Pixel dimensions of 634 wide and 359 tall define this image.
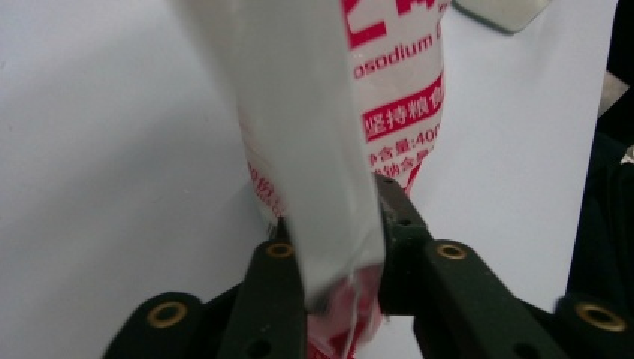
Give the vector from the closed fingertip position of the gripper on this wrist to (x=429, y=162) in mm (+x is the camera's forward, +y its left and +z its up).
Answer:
(83, -59, 18)

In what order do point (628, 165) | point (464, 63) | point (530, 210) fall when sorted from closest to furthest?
point (530, 210)
point (464, 63)
point (628, 165)

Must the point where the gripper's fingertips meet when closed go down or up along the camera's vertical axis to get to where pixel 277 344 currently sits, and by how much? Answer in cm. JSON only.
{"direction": "down", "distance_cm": 1.8}

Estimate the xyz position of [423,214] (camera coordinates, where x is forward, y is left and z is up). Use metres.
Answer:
(0.179, -0.059, -0.019)

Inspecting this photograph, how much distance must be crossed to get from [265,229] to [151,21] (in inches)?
5.60

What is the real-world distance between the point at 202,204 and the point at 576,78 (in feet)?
1.059

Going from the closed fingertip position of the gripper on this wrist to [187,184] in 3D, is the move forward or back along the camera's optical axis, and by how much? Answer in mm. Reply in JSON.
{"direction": "forward", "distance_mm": 39}

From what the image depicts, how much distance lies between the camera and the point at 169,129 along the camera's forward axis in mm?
161

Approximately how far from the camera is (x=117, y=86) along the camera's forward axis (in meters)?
0.167

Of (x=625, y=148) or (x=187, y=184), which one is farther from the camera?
(x=625, y=148)

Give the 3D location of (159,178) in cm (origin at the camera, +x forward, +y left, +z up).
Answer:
(14.9, 7.3, 0.0)

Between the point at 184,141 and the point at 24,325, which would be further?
the point at 184,141

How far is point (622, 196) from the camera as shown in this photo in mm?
330

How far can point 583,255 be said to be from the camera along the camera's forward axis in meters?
0.300

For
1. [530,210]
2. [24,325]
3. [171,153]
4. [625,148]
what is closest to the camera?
[24,325]

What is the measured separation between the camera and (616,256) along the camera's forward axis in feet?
0.973

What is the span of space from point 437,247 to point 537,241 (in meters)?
0.162

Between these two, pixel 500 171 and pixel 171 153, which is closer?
pixel 171 153

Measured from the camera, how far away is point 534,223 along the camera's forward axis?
200mm

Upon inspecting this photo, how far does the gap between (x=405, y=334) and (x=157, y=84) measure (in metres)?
0.180

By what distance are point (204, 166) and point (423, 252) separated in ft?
0.385

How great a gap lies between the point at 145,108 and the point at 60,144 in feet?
0.131

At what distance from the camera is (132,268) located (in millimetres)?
135

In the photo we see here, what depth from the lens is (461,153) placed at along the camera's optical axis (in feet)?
0.678

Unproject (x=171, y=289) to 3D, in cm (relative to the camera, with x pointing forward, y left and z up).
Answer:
(13.6, 6.1, -4.6)

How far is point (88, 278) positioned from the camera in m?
0.129

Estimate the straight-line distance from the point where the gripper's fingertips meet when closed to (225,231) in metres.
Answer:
0.067
